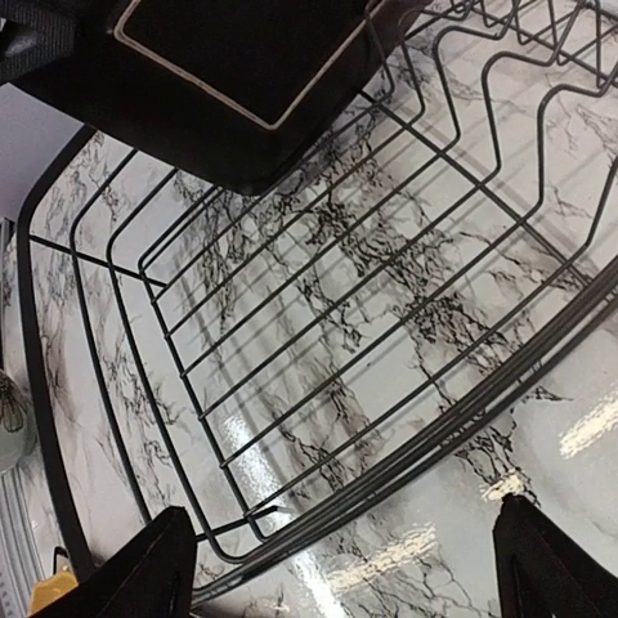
Input: Whether the rack at (231, 269) is to the gripper's right.
A) Yes B) No
Output: B
Input: Project the fingertip-to-rack at (231, 269) vector onto the approach axis: how long is it?
A) 20.4 centimeters B) 31.4 centimeters C) 48.4 centimeters
Output: A
